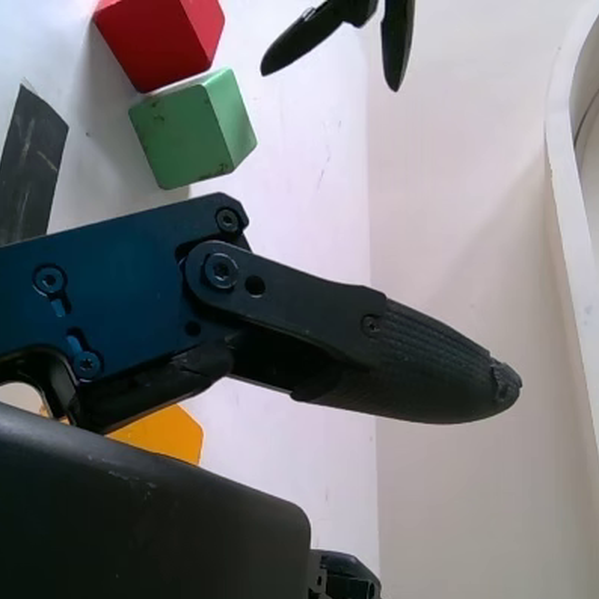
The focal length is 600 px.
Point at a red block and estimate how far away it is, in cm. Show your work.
Position in the image: (163, 41)
Endpoints: (109, 46), (216, 46)
Apparent span = 216 - 109 = 107 px
Real span ≈ 5.4 cm
Distance from the camera = focal length · real span / apparent span = 600 · 5.4 / 107 = 30.3 cm
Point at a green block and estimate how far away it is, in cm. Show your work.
Position in the image: (193, 127)
Endpoints: (143, 150), (246, 114)
Apparent span = √((246 - 143)² + (150 - 114)²) = 109 px
Real span ≈ 5.9 cm
Distance from the camera = focal length · real span / apparent span = 600 · 5.9 / 109 = 32.5 cm
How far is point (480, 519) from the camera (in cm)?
59.9
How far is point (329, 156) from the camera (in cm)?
63.7
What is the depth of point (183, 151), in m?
0.313
